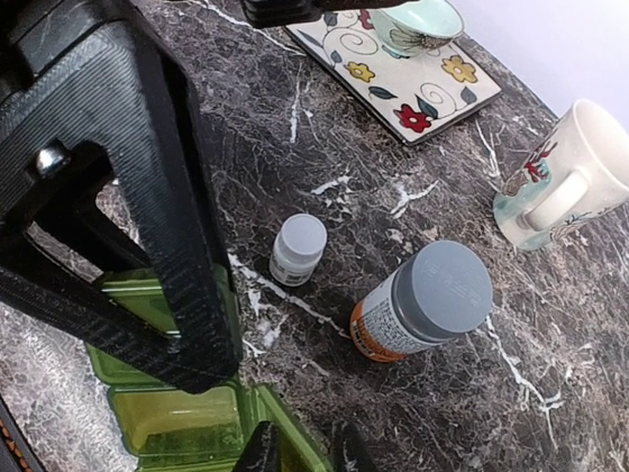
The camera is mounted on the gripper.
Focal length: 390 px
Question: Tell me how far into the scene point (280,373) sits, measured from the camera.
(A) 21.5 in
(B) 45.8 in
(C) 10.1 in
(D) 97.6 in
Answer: C

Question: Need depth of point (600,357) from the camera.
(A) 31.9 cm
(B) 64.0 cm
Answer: A

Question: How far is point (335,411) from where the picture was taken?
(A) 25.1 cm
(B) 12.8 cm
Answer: A

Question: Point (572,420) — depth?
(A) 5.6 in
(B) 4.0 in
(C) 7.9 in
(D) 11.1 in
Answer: D

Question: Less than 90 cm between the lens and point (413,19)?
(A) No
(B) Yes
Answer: B

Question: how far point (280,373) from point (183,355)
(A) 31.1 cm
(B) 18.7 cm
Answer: B

